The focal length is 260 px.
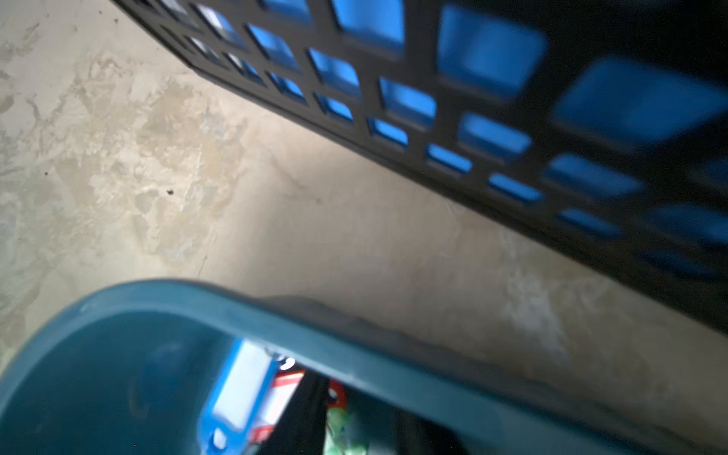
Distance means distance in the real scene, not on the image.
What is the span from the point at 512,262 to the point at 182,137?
0.171 meters

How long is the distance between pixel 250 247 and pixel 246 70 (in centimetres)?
7.3

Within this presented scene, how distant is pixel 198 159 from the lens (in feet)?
0.447

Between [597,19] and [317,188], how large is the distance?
102 mm

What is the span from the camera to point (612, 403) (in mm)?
87

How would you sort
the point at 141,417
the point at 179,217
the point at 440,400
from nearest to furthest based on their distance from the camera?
the point at 440,400
the point at 141,417
the point at 179,217

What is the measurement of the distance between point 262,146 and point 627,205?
13.4cm

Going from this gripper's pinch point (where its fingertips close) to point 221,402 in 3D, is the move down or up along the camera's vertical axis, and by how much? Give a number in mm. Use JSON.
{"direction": "down", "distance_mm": 18}

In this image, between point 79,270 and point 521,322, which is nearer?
point 521,322

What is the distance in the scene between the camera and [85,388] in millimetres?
62

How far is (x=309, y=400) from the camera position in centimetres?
7.1

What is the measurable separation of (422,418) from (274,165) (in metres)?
0.112

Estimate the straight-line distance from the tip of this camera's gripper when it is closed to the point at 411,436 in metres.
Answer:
0.032

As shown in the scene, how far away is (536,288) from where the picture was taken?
9.6 centimetres

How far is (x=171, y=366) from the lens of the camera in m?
0.083

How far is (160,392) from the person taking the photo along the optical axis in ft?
0.273

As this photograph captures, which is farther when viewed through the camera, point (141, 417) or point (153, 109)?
point (153, 109)

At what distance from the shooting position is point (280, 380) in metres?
0.104

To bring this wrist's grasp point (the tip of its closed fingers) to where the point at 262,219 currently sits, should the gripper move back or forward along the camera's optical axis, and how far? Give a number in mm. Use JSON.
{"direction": "forward", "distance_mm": 29}

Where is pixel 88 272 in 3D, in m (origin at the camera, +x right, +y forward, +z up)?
(-0.152, 0.143, -0.025)

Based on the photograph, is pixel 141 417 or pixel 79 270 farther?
pixel 79 270

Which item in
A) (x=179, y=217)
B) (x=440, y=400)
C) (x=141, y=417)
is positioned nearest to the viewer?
(x=440, y=400)

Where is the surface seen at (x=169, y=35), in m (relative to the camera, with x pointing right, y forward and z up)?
(-0.080, 0.108, 0.075)

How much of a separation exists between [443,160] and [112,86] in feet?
0.661

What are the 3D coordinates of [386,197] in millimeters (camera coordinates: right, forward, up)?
(12, 112, 11)

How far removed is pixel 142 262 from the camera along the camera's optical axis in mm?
136

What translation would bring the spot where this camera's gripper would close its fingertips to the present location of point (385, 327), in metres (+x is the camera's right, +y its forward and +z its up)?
(0.010, 0.010, 0.012)
